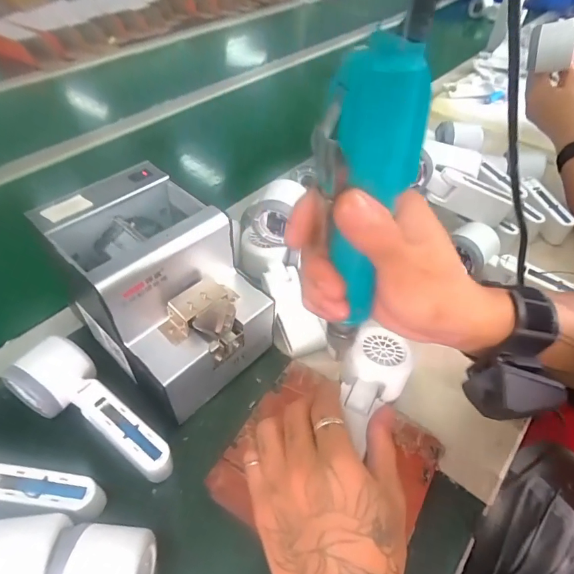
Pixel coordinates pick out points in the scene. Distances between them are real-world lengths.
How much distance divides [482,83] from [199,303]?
0.85 m

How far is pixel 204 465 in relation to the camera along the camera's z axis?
35.2 cm

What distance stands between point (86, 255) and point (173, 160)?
0.60 metres

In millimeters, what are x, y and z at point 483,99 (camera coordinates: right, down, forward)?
(402, -385, 827)

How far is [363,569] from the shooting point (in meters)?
0.23

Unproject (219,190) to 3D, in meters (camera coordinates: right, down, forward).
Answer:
(-0.172, -0.247, 1.027)

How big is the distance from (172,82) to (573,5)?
134.2 cm

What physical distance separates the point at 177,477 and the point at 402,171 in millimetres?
299

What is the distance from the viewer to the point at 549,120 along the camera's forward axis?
582 millimetres

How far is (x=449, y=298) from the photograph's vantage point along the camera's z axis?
0.23 meters

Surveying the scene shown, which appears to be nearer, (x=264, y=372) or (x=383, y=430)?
(x=383, y=430)

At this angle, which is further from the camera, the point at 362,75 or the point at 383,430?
the point at 383,430

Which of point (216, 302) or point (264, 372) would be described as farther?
point (264, 372)

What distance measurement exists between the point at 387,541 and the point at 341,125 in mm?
231

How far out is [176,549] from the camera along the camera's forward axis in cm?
30.9

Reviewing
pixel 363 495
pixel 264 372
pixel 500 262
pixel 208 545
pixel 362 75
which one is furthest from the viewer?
pixel 500 262

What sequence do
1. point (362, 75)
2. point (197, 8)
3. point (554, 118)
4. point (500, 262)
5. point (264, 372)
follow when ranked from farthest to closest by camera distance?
point (197, 8) → point (554, 118) → point (500, 262) → point (264, 372) → point (362, 75)

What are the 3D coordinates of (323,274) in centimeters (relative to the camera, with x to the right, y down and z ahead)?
(2.1, -0.7, 23.2)

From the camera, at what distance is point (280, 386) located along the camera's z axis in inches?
13.82

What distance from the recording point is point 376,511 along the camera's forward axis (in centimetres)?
23.8

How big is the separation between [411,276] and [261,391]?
0.744ft

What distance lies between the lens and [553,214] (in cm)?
52.5

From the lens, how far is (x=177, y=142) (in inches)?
34.26
